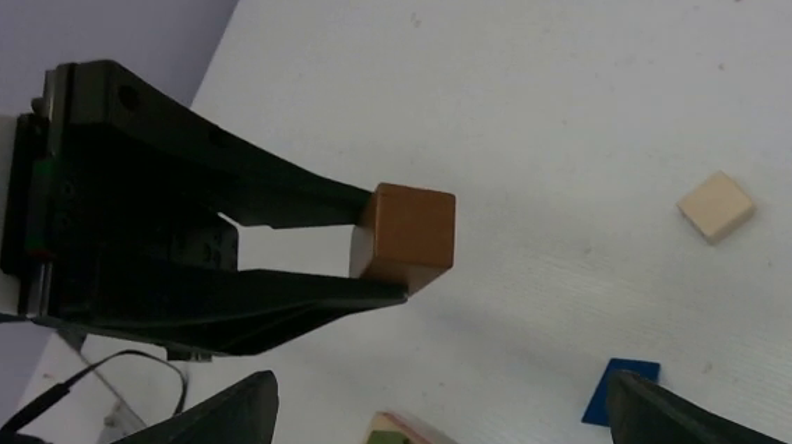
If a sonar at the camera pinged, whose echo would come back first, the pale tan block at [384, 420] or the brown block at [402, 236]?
The brown block.
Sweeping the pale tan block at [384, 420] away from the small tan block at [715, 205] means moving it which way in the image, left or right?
Left.
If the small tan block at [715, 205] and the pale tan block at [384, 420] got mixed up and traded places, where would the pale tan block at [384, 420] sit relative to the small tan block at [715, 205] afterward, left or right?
Right.
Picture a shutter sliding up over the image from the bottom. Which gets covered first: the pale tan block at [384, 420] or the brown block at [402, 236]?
The pale tan block.
